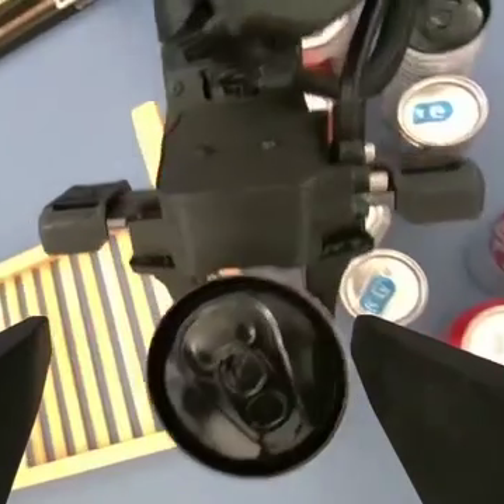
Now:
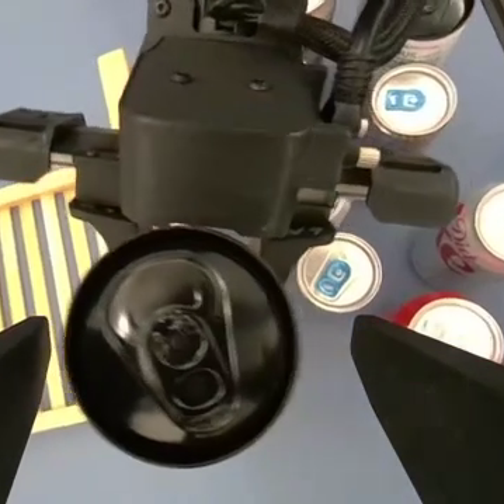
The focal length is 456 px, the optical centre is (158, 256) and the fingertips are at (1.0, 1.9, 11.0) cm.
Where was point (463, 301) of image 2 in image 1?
out of view
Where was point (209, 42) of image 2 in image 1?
[221, 108]
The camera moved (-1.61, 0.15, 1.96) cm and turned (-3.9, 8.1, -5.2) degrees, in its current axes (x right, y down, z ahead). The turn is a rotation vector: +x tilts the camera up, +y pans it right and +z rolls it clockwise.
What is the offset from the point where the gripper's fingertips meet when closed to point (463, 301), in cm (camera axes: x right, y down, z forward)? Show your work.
Match in image 1: out of view, so can't triangulate
Depth ≈ 28.6 cm
Right of the camera ≈ 19.4 cm
Down from the camera ≈ 2.9 cm
From the fingertips = (right, down, depth) − fingertips = (19.4, 2.9, 28.6) − (1.0, 1.9, 11.0) = (18.4, 1.0, 17.6) cm
If I closed now, would that point be between the fingertips? no
